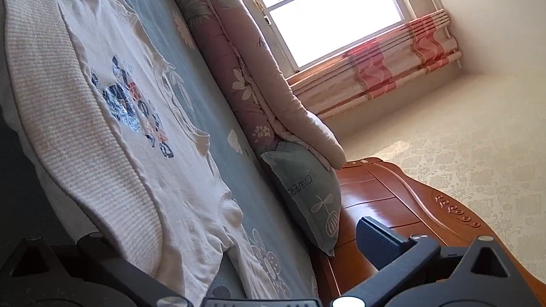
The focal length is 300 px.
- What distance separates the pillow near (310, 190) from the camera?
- It's roughly 101.1 centimetres from the lens.
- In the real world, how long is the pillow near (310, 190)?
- 41.5 centimetres or so.
